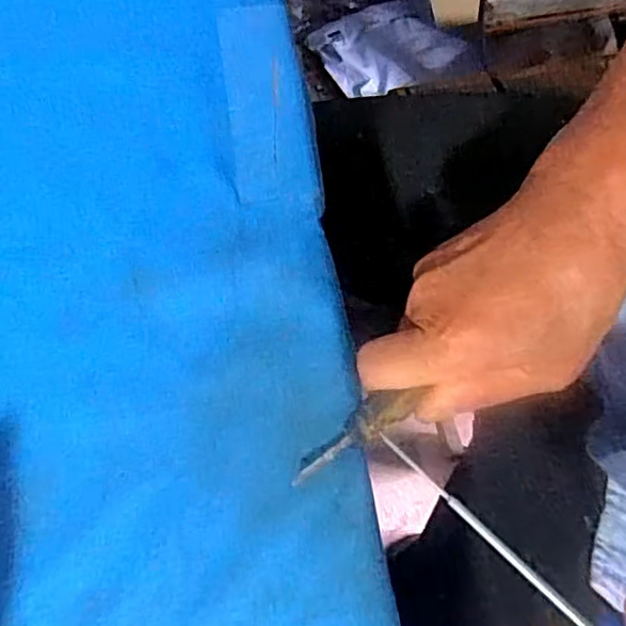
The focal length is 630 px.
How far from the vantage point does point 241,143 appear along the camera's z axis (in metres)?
0.322

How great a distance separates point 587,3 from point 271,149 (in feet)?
2.596

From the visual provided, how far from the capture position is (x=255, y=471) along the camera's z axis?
308mm

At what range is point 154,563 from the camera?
30.3cm

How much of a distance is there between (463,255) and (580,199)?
5.6cm

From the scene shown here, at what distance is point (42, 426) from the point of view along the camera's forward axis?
0.305 meters

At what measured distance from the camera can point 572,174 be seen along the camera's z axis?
0.284 metres

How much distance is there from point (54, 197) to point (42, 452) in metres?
0.123

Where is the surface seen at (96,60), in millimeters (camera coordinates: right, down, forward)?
(-122, -142, 326)

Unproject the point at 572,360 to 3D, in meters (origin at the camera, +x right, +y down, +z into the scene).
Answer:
(0.110, 0.016, 0.289)

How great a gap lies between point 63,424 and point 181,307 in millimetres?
75

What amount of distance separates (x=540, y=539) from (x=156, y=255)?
29.1 cm

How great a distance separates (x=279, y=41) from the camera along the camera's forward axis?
32.4 cm

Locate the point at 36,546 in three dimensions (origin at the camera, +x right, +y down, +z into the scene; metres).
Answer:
(-0.124, 0.098, 0.302)

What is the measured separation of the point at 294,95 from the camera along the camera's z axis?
0.322m

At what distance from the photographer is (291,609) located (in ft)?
1.003

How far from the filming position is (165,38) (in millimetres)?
329
